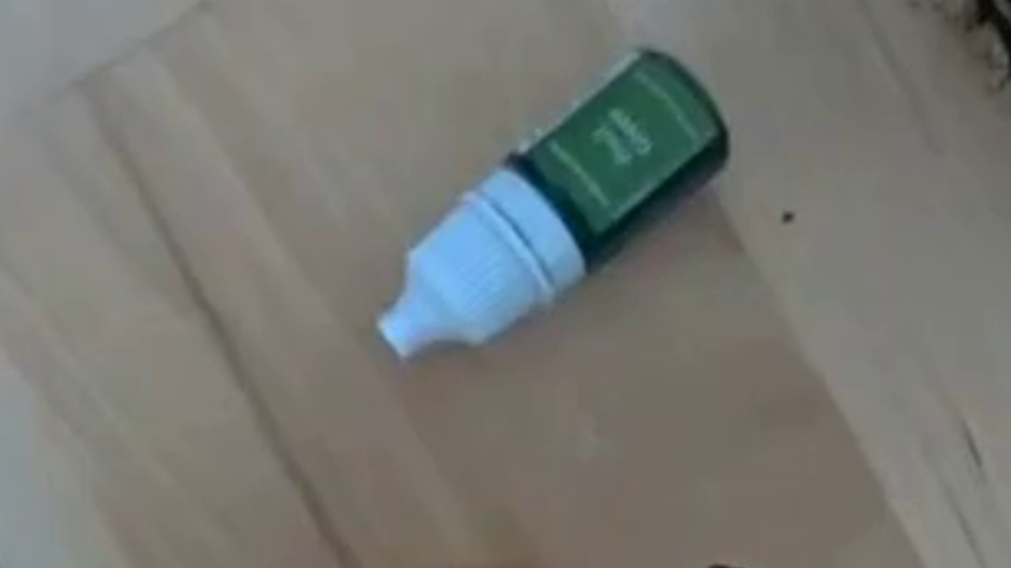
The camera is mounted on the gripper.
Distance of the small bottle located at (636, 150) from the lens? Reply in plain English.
The range from the camera to the small bottle located at (636, 150) is 126 mm.
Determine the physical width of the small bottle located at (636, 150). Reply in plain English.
Measured across, the small bottle located at (636, 150) comes to 16 mm.
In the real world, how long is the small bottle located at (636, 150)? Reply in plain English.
Judging from the image, the small bottle located at (636, 150) is about 48 mm long.
